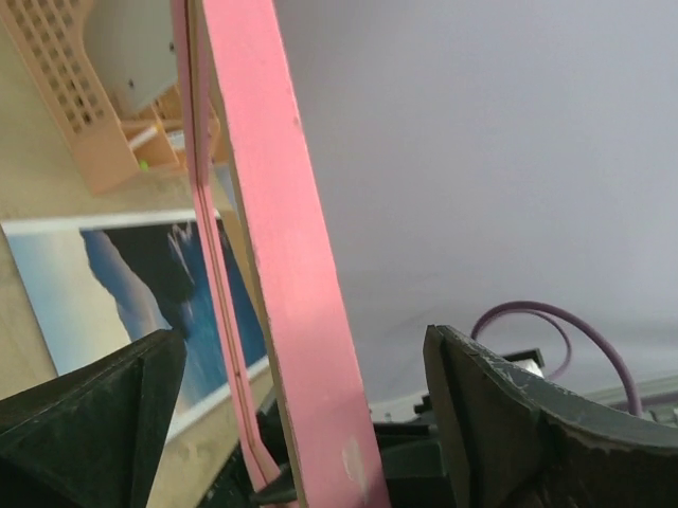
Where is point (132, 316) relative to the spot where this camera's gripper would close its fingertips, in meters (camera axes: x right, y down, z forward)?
(-0.252, 0.054, 0.424)

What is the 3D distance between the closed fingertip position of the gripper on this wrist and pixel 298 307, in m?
0.044

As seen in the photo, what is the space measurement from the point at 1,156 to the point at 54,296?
16.6 cm

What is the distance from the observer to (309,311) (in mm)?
107

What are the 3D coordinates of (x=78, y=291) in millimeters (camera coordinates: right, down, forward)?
(-300, 43, 513)

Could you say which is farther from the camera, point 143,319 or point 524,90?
point 524,90

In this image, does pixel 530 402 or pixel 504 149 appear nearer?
pixel 530 402

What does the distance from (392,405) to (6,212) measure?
22.34 inches

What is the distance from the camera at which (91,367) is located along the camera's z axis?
0.102 meters

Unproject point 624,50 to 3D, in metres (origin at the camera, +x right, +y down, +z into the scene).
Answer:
(0.429, -0.307, 0.691)

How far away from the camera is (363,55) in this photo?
0.779 m

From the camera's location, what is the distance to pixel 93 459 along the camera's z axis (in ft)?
0.292

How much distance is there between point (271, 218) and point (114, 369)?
1.93 inches

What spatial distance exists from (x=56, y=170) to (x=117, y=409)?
0.552 m

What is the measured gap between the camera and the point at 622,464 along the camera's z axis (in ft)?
0.179

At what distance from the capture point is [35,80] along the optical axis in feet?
1.828

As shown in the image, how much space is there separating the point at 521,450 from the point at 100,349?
53.5 cm

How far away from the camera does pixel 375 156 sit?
83.0cm

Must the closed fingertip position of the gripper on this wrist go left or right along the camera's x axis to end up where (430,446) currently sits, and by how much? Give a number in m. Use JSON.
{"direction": "right", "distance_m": 0.069}

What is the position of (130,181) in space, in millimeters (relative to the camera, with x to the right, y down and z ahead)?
(-270, -94, 582)

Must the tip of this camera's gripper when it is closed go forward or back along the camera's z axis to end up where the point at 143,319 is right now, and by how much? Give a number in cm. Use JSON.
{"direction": "forward", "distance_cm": 43.7}

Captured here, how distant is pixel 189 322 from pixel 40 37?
0.407 m

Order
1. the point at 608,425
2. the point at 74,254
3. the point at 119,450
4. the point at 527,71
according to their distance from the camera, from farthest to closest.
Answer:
the point at 527,71 → the point at 74,254 → the point at 119,450 → the point at 608,425

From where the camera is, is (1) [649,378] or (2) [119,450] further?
(1) [649,378]

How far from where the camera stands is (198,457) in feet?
1.960

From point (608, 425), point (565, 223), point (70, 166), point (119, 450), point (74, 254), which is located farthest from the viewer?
point (565, 223)

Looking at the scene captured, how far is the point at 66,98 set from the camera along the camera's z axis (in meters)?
0.554
